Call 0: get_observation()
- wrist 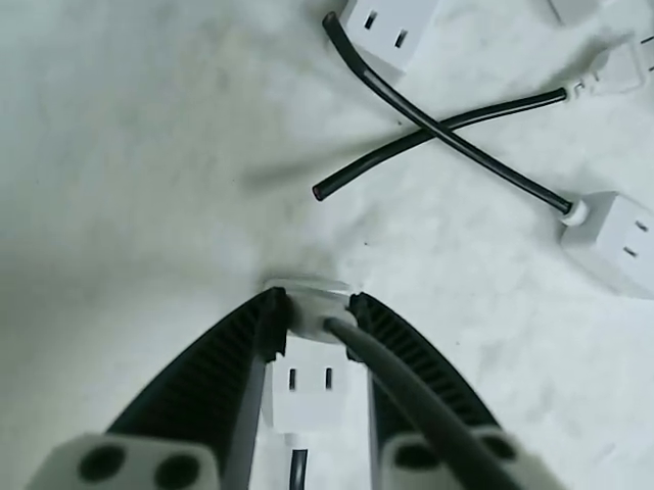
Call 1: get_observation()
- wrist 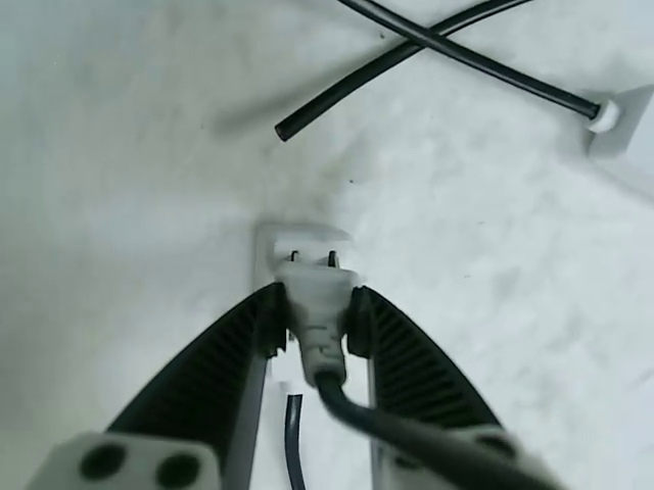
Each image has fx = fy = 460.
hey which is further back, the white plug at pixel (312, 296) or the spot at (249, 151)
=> That would be the spot at (249, 151).
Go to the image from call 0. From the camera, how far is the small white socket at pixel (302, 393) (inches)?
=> That's 6.3 inches.
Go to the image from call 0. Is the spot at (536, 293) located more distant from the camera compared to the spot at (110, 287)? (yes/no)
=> yes
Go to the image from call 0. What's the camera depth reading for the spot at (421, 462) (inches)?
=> The depth is 2.9 inches.
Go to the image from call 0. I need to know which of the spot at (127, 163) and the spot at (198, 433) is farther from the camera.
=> That's the spot at (127, 163).
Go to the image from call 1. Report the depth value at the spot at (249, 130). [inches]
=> It's about 5.9 inches away.
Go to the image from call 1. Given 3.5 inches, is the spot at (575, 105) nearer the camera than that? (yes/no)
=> no
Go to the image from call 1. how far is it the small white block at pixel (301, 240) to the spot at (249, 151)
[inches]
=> That's roughly 1.3 inches.
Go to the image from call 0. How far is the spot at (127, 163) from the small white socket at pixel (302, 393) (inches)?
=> ~3.8 inches
